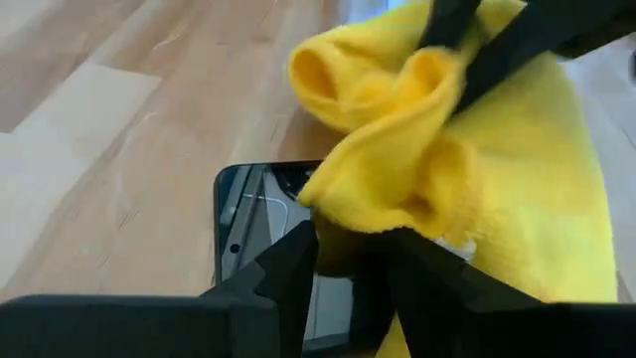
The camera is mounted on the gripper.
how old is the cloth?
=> Can't tell its age from a photo.
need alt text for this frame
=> A yellow cloth held over a dark, glossy phone-like device on a wood-look surface, seen from a gripper's camera.
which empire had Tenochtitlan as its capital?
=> The Aztec Empire
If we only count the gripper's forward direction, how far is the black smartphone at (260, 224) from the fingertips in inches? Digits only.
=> 0.4
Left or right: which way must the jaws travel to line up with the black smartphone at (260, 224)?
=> left
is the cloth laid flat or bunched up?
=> It's bunched up, with loose folds and part of it hanging down.
